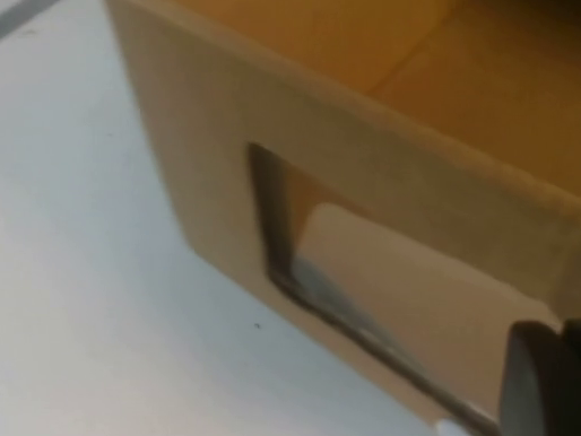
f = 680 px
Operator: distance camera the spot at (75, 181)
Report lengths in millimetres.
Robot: 490 mm.
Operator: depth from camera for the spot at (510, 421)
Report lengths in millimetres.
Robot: 112 mm.
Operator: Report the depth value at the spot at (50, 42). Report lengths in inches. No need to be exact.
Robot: 24 in.
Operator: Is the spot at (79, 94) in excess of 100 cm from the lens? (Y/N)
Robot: N.
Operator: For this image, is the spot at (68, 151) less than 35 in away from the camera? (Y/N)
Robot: Y.
